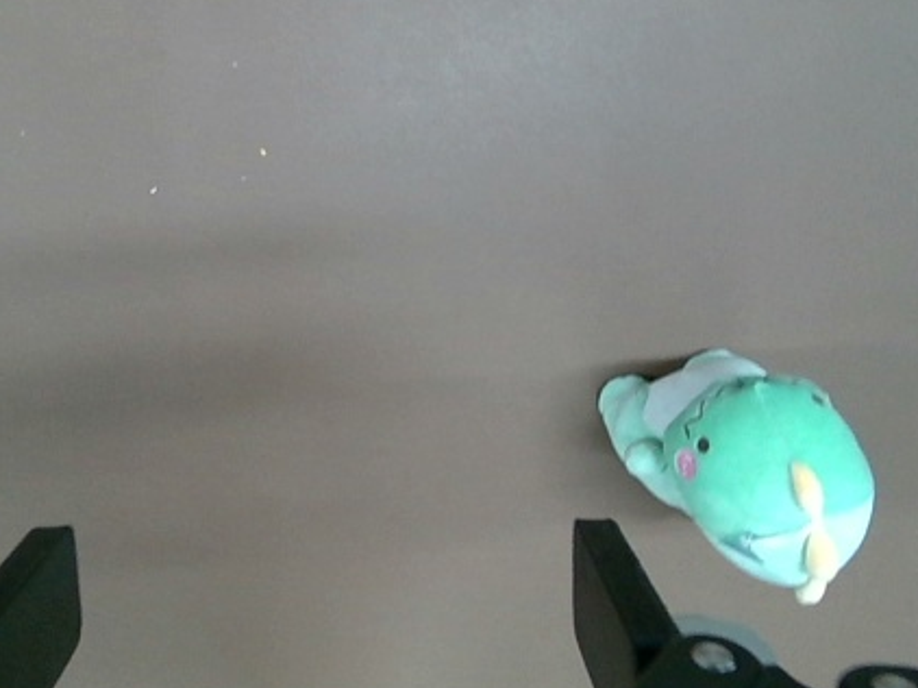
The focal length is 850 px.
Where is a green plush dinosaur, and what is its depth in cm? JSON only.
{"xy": [747, 473], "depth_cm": 43.9}
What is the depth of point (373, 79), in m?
0.577
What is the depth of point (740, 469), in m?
0.442
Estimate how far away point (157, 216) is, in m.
0.587
